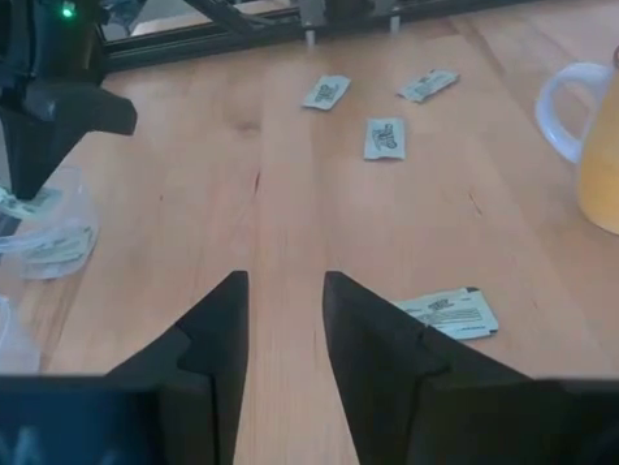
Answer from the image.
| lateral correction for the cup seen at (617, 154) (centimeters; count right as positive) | +19.7 |
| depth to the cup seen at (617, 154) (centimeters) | 23.5 |
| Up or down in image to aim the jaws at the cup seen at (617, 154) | up |
